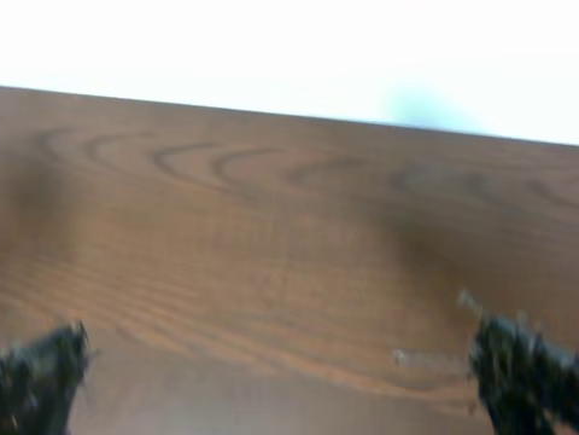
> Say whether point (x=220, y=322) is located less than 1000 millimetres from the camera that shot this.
Yes
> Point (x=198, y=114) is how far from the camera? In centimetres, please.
58.5 centimetres
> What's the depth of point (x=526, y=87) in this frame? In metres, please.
0.470 metres
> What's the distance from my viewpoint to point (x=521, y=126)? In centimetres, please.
52.2 centimetres
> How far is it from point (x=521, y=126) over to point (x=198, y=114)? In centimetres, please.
44.5 centimetres
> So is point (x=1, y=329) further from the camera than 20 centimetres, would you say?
Yes
